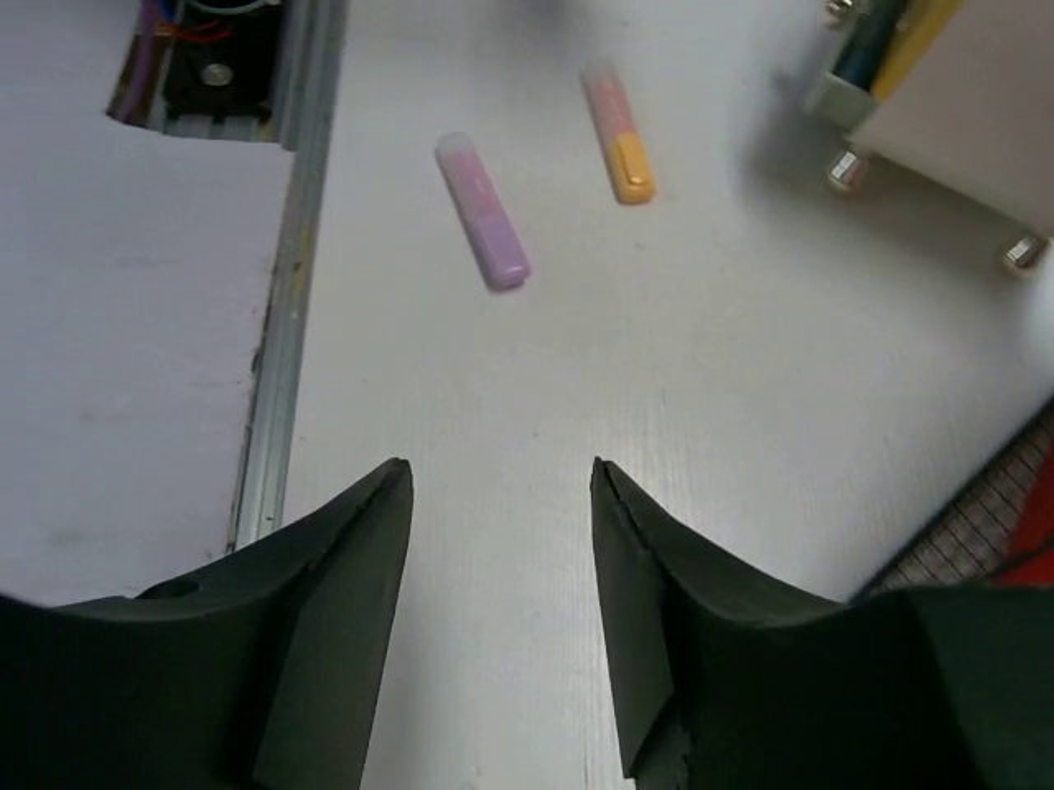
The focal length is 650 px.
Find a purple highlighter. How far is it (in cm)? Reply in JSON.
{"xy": [503, 262], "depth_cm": 38.4}
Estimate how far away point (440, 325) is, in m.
0.382
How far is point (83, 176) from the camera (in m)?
0.397
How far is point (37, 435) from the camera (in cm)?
33.8
